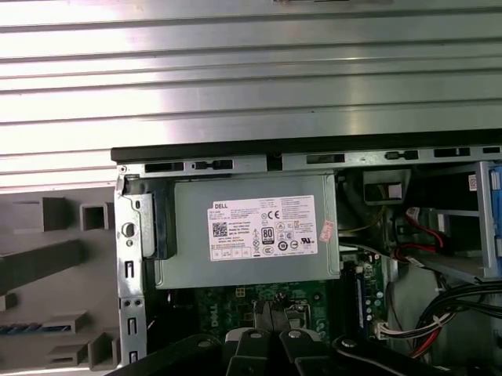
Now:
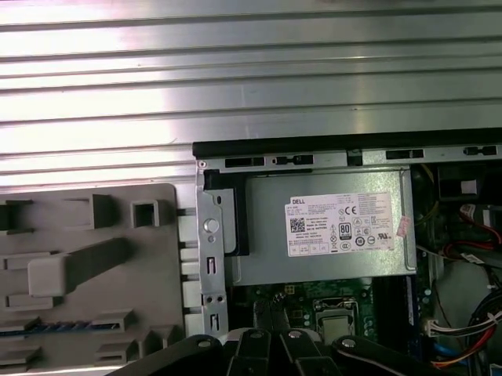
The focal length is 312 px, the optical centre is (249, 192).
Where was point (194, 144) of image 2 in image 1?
[112, 149]
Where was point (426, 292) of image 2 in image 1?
[378, 295]
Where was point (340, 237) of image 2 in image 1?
[263, 242]
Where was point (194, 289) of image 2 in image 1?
hidden
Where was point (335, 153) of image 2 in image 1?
[255, 157]
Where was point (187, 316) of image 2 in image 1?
hidden
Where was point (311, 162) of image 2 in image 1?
[230, 167]
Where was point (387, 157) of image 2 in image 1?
[308, 162]
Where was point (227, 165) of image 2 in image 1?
[146, 170]
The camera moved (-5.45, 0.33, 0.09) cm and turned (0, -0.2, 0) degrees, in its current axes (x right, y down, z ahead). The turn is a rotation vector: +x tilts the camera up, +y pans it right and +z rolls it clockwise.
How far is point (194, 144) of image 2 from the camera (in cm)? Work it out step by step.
Same point in image 1: (112, 149)
Lens distortion: small
With the camera's turn undone = (112, 149) rotated by (0, 0.2, 0) degrees = (113, 149)
Shift in x = 113 - 194 = -81 px
Pixels from centre = 113 - 249 = -136 px
Depth = (focal length * move right - pixels from centre * move ahead) / shift = (312 * (-5.45) - (-136) * 0.09) / (-81) = (-1700.4 - (-12.24)) / (-81) = -1688.16 / (-81) = 20.8 cm
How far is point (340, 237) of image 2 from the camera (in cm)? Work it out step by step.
Same point in image 1: (263, 242)
Lens distortion: small
With the camera's turn undone = (263, 242) rotated by (0, 0.2, 0) degrees = (264, 242)
Shift in x = 264 - 340 = -76 px
Pixels from centre = 264 - 249 = 15 px
Depth = (focal length * move right - pixels from centre * move ahead) / shift = (312 * (-5.45) - 15 * 0.09) / (-76) = (-1700.4 - 1.35) / (-76) = -1701.75 / (-76) = 22.4 cm
